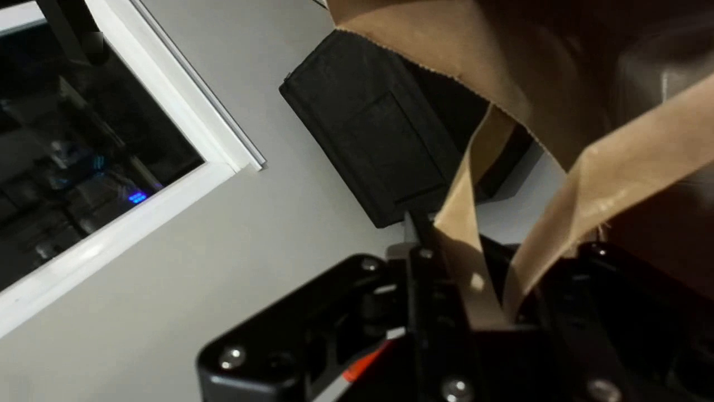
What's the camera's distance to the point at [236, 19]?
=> 5.0 ft
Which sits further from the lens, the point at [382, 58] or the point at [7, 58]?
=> the point at [7, 58]
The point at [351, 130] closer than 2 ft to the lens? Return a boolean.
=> false
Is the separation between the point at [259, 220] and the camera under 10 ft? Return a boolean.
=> true
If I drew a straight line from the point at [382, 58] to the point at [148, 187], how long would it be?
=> 6.8 ft
